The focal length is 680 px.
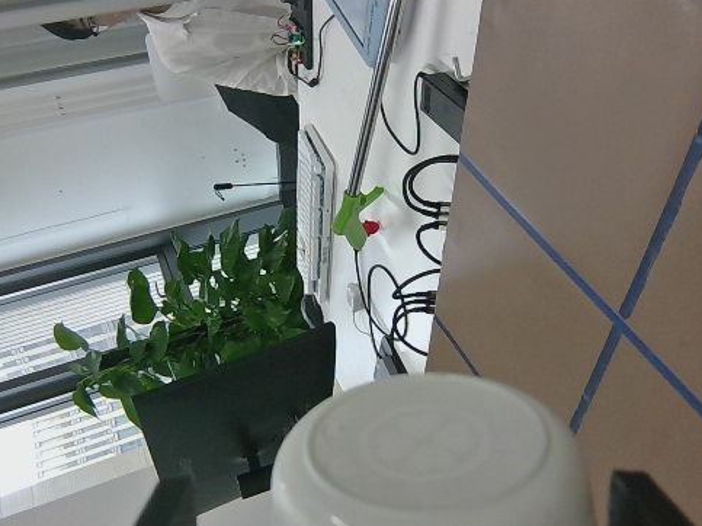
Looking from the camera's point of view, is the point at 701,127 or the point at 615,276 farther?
the point at 615,276

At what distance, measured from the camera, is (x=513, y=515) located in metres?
0.108

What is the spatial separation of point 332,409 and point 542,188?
1.539 ft

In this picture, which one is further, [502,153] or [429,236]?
[429,236]

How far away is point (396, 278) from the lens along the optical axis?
1124 mm

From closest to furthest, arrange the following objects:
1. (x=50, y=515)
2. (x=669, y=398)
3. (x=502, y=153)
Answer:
(x=669, y=398)
(x=502, y=153)
(x=50, y=515)

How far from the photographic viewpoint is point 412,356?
1105mm

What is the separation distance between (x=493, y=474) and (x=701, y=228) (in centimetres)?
37.0

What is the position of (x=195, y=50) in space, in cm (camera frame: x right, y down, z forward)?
(-35.3, -48.4, 152.3)

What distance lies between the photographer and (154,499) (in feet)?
0.442

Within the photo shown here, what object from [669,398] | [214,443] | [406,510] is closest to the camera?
[406,510]

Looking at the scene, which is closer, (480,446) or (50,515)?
(480,446)

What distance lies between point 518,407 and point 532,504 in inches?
0.75

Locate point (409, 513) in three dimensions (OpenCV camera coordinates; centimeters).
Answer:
(0.9, 4.0, 10.9)

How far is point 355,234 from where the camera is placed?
1059 millimetres

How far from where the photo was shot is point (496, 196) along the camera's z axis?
2.067 ft

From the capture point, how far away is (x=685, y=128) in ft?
1.347

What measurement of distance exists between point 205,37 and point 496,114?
1.086m

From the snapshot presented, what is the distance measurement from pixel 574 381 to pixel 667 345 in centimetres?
13.1

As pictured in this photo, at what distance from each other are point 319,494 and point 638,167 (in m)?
0.409

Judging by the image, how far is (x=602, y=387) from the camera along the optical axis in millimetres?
564

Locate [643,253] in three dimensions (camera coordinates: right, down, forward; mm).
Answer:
(204, -7, 474)

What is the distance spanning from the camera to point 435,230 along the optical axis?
848 mm
